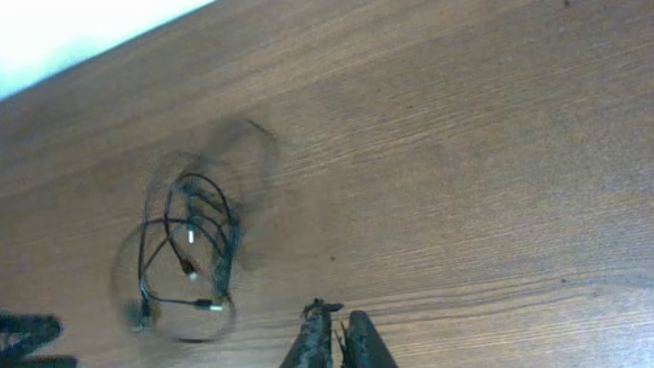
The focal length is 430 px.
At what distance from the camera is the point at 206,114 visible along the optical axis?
0.520 metres

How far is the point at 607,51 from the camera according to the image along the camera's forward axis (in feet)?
1.209

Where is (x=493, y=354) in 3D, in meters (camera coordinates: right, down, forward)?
(0.152, 0.155, 0.382)

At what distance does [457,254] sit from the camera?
1.314 feet

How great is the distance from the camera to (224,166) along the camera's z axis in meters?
0.503

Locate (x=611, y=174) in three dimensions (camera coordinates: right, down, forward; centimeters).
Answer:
(24.9, -0.8, 35.9)

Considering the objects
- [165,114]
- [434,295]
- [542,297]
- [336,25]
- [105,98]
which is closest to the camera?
[542,297]

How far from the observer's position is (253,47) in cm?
50.5

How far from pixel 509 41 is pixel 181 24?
398 millimetres

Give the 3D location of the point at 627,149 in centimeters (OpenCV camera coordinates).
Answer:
(26.2, -3.0, 35.7)

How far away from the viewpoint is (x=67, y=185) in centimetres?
59.2

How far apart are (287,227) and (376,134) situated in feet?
0.457

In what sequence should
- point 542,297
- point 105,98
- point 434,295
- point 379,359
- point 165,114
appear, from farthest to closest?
point 105,98 > point 165,114 > point 434,295 > point 542,297 > point 379,359

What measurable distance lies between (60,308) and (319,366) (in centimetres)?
63.3

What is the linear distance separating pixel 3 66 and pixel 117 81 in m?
0.155

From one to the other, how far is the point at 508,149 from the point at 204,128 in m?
0.344

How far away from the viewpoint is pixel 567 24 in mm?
382

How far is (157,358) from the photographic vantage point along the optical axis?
513 millimetres

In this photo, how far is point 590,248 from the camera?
36.1 centimetres

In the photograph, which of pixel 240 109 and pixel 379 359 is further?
pixel 240 109

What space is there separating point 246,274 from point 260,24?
292mm

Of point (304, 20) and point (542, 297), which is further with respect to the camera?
point (304, 20)

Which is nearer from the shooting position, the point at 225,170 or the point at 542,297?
the point at 542,297
